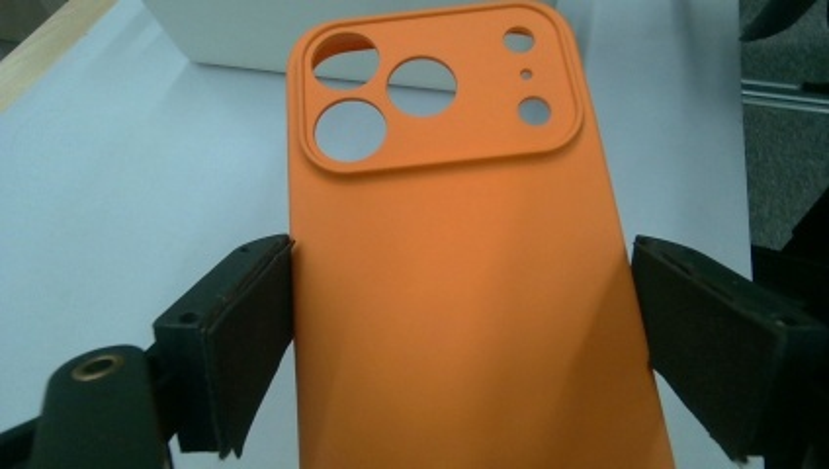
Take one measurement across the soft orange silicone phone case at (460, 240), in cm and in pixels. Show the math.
Actual span ≈ 6.7 cm
Opposite edges: (295, 247), (619, 234)
Span in pixels = sqrt((619 - 295)^2 + (247 - 234)^2) = 324 px
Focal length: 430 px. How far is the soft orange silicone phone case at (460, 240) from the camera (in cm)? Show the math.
Distance = focal length * actual span / span in pixels = 430 * 6.7 / 324 = 8.9 cm
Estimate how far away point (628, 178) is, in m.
0.23
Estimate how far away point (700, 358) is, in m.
0.07
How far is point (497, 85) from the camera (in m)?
0.10
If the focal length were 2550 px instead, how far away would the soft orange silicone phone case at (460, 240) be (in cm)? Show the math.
Distance = focal length * actual span / span in pixels = 2550 * 6.7 / 324 = 52.7 cm
